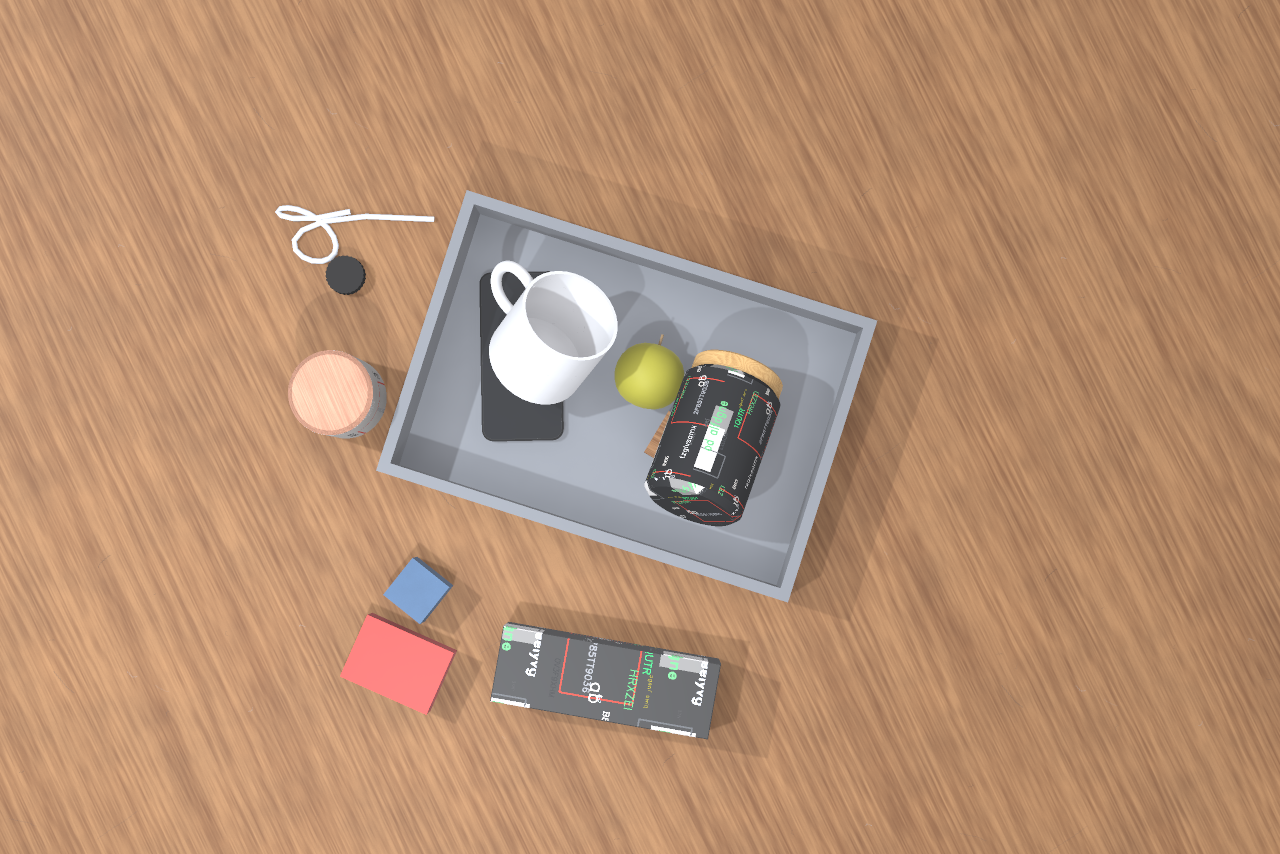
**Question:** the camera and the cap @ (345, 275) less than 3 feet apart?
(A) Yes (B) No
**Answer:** B

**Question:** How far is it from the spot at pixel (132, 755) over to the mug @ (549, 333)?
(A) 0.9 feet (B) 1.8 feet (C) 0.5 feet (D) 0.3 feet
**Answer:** B

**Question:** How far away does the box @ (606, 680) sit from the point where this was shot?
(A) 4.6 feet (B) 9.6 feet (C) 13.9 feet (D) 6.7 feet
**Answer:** D

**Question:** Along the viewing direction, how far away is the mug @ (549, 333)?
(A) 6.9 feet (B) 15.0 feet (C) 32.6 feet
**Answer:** A

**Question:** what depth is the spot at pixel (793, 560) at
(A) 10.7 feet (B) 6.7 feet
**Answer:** B

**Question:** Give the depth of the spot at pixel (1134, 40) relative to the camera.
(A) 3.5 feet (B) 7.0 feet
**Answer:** B

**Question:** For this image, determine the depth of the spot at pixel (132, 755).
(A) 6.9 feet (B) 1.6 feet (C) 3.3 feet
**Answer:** A

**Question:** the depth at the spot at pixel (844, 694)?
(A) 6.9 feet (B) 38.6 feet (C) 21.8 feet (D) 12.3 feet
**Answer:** A

